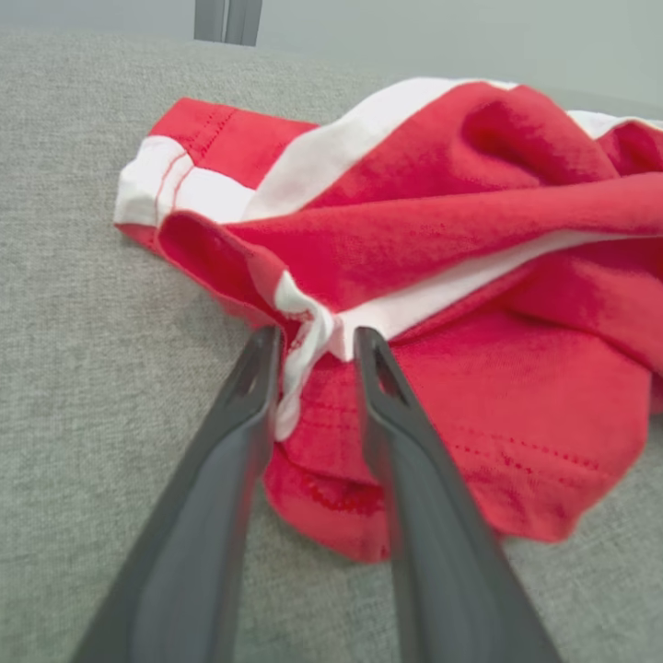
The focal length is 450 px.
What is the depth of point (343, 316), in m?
0.11
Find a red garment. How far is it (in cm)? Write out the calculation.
Location: (599, 279)
Edges: (489, 82), (529, 537)
Span in the image = sqrt((529 - 489)^2 + (537 - 82)^2) = 457 px
Actual span ≈ 11.0 cm
Distance from the camera = focal length * actual span / span in the image = 450 * 11.0 / 457 = 10.8 cm
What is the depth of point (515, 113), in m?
0.12
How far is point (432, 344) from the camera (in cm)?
11.9
